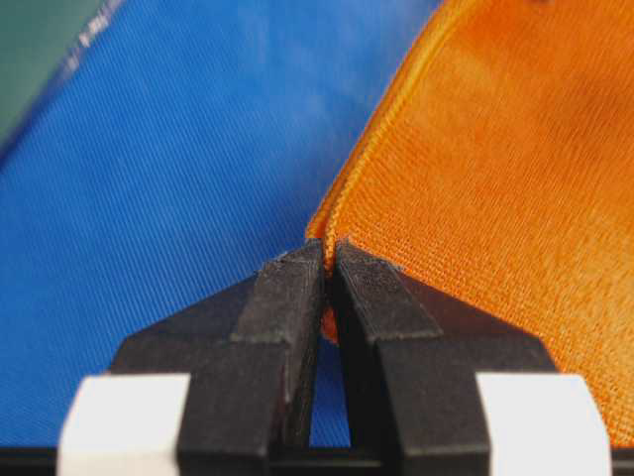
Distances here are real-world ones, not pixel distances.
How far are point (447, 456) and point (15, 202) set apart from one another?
18.3cm

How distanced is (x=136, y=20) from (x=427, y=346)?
195mm

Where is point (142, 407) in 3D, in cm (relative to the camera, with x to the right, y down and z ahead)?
(-1.8, 1.9, 6.8)

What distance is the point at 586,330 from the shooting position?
0.551 ft

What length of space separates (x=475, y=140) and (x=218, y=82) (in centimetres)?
9.2

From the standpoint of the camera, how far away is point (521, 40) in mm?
202

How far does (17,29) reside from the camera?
0.226 m

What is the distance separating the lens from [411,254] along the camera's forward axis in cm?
17.3

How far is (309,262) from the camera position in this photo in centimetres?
13.4

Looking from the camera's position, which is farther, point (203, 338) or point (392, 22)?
point (392, 22)

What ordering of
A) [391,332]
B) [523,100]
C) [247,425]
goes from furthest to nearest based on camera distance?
1. [523,100]
2. [391,332]
3. [247,425]

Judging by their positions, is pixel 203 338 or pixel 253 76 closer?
pixel 203 338

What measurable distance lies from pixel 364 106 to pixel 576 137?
0.221 ft

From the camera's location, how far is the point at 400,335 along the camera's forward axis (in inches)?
3.70

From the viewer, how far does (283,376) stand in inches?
3.52

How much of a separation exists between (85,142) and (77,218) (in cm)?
2.9

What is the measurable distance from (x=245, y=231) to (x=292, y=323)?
10.0 cm

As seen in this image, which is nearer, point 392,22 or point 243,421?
point 243,421

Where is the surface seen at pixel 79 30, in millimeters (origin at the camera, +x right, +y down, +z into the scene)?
(-83, -75, 231)

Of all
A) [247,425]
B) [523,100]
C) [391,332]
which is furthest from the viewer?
[523,100]

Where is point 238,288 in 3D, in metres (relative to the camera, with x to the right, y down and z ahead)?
(-0.013, 0.010, 0.118)

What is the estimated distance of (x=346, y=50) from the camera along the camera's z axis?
22.2 cm

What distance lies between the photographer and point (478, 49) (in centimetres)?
20.0
